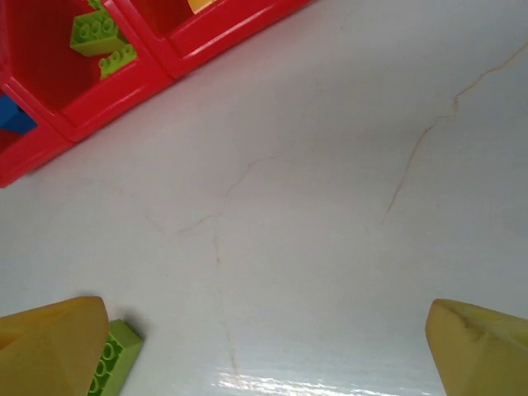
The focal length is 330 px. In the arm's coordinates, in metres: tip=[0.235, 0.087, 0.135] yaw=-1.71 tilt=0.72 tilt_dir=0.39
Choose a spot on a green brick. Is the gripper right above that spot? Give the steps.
Green brick: at (121, 350)
Where the gripper would land: (346, 275)
Error right in the image: about -0.171 m
Error up in the image: about -0.063 m
Image right, in the arm's axes = (cos(yaw), sin(yaw)) = (cos(-1.71), sin(-1.71)) = (-0.139, -0.990)
Image up, in the arm's axes = (-sin(yaw), cos(yaw)) = (0.990, -0.139)
Move = error right * image right + error up * image up = -0.171 * (-0.139, -0.990) + (-0.063) * (0.990, -0.139) = (-0.039, 0.178) m
New position = tip + move = (0.235, 0.087) + (-0.039, 0.178) = (0.196, 0.265) m
Distance to move = sqrt((-0.039)^2 + 0.178^2) = 0.182 m
Lined up (within 0.02 m)? 0.182 >= 0.02, so no
